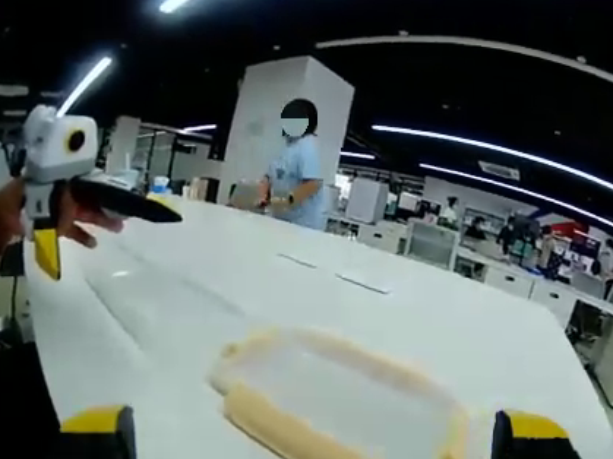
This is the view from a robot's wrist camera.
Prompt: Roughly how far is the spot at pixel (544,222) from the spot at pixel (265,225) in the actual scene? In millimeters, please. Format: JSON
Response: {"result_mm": 6142}

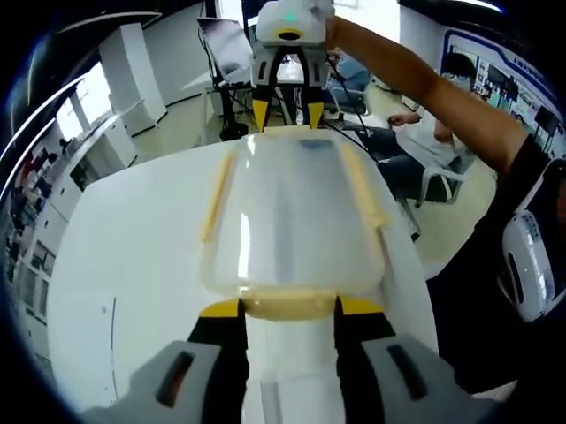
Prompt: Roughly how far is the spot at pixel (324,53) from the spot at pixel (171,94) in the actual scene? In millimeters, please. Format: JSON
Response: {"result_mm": 4698}

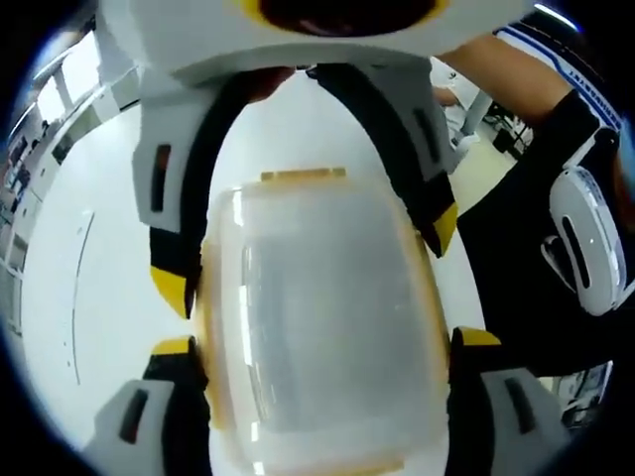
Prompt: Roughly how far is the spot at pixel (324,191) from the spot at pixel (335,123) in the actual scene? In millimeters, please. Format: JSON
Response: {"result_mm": 148}

